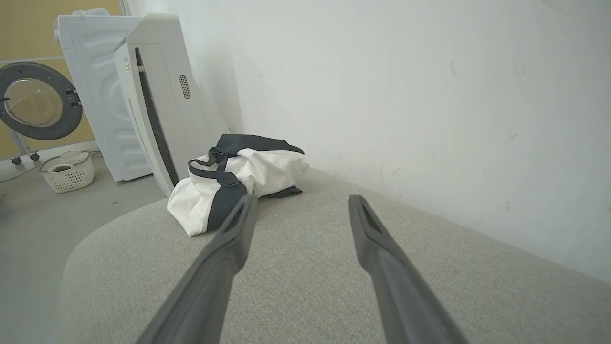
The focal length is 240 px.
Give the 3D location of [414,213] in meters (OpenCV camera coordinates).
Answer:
(0.189, 0.072, 0.403)

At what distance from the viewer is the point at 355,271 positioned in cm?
27.2

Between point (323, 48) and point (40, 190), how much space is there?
6.501 feet

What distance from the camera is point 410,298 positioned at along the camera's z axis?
61mm

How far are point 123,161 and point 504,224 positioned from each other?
1.799 m

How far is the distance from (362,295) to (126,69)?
1.021 metres

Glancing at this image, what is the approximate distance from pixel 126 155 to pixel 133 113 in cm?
60.8

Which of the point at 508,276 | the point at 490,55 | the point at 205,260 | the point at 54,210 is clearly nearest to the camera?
the point at 205,260

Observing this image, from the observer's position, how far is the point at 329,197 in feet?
1.457

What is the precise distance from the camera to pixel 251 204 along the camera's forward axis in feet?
0.331

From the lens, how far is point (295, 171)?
1.430 ft

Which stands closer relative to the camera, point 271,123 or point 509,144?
point 509,144

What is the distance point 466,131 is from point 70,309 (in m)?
0.647

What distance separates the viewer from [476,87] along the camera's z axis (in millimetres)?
403

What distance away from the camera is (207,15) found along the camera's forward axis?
1.017 meters

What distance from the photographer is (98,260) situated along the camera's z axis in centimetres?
33.1

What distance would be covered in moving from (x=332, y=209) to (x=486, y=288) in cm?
22.4

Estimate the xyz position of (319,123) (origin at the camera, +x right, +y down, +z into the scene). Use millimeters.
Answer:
(47, -148, 726)

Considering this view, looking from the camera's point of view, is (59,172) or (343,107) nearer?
(343,107)

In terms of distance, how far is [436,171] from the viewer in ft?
1.658

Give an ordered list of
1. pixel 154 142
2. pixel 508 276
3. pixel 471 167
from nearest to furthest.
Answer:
1. pixel 508 276
2. pixel 471 167
3. pixel 154 142

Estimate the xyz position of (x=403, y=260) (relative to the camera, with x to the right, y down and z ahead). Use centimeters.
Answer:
(3.1, 2.7, 7.2)

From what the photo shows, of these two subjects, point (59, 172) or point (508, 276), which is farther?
point (59, 172)
